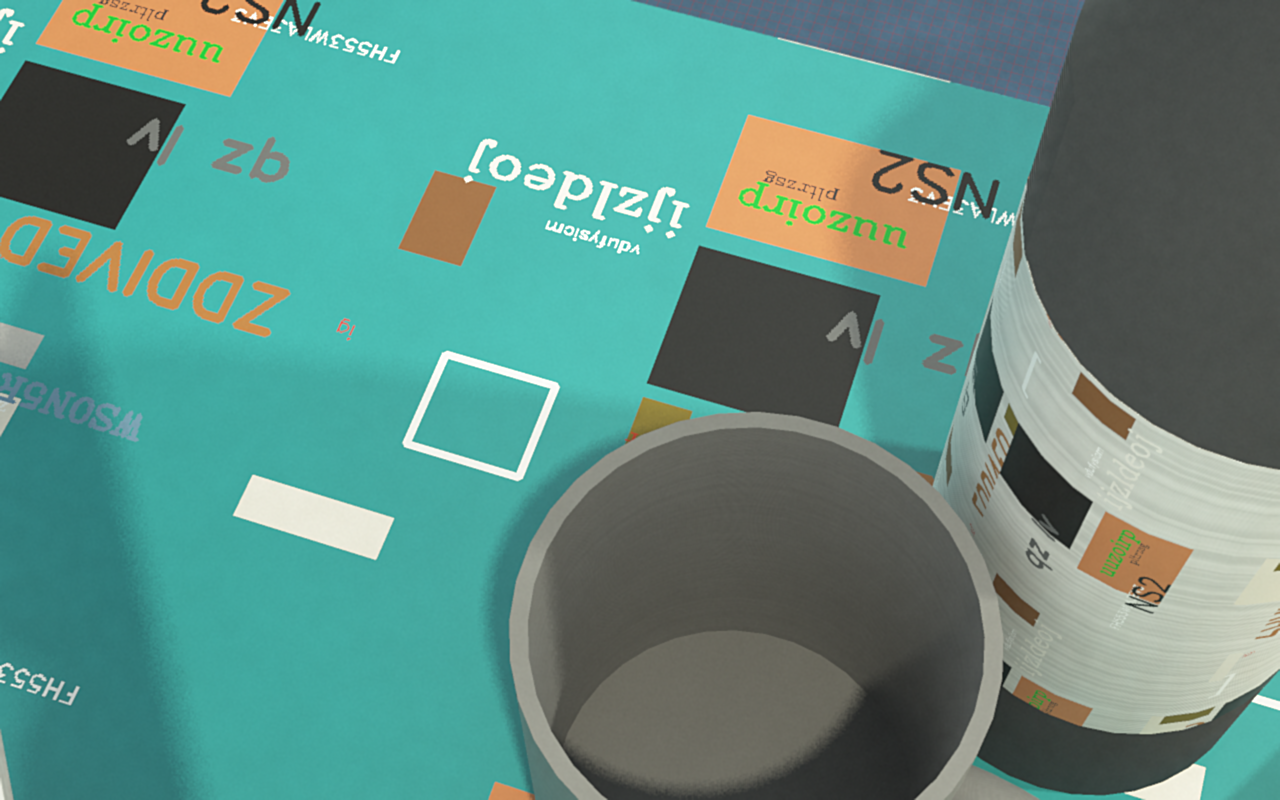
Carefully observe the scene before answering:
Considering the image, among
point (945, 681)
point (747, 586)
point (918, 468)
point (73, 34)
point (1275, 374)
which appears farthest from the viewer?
point (73, 34)

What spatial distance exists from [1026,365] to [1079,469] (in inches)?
0.69

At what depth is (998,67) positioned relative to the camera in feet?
5.329

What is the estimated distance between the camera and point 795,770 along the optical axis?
382mm

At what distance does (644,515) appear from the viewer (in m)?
0.335

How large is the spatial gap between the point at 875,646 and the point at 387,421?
12.9cm

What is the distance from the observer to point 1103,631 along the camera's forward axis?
31.2cm

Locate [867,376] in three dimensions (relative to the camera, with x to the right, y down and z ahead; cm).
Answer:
(5.3, -0.6, 43.2)

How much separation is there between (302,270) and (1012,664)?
20.1cm

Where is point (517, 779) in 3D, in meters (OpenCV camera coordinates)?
(-0.026, 0.080, 0.386)

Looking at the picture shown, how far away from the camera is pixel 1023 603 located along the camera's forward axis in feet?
1.058

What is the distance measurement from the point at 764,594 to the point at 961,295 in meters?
0.106

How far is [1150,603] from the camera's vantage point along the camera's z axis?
0.975 feet

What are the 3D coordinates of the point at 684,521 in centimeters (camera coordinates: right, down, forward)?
(0.8, 2.3, 34.5)

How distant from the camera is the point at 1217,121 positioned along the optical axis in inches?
8.54

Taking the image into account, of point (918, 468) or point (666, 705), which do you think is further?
point (918, 468)

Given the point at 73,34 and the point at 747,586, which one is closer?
the point at 747,586

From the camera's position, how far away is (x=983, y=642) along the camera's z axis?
0.297m

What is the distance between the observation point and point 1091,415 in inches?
10.47

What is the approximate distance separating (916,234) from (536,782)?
0.190 metres

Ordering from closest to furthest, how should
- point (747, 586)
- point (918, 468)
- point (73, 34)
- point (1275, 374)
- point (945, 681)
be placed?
point (1275, 374), point (945, 681), point (747, 586), point (918, 468), point (73, 34)

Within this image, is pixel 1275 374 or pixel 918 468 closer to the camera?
pixel 1275 374

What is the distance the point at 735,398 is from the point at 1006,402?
143 mm
